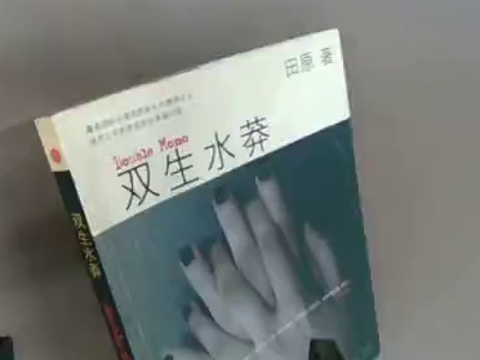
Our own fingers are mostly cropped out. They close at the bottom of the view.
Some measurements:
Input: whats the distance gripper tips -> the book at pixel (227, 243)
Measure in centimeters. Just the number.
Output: 9.2
